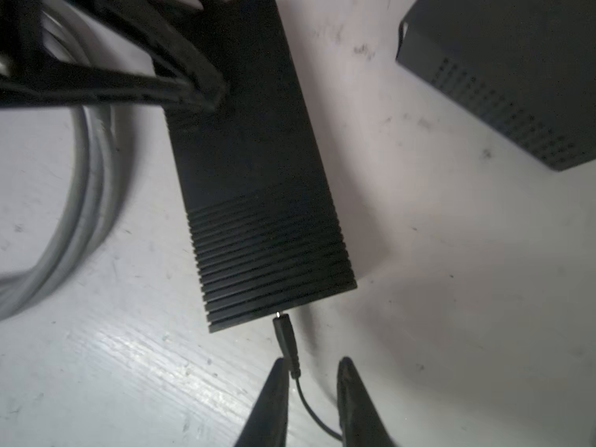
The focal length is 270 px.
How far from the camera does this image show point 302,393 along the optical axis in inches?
5.26

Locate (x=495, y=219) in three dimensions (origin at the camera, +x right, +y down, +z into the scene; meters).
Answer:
(0.100, -0.002, 0.128)

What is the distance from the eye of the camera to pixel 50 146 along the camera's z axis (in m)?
0.165

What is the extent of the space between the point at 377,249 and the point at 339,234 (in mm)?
33

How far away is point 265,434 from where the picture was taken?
0.209ft

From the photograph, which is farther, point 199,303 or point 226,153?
point 199,303

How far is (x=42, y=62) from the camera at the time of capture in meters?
0.098

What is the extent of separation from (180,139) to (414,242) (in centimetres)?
12.3

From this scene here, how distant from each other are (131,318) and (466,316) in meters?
0.173

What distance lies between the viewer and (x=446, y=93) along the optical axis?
134mm

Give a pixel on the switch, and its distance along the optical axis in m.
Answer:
[264,192], 0.118 m

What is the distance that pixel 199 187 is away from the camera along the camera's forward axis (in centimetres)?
12.2

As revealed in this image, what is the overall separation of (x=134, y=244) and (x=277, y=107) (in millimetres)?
105

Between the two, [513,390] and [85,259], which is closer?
[513,390]

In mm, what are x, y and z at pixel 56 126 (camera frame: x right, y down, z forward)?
(-143, -54, 166)

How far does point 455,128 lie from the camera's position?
13.5 centimetres

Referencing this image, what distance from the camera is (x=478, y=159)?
132 millimetres

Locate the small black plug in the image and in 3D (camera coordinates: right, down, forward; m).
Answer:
(284, 334), at (-0.006, 0.045, 0.117)
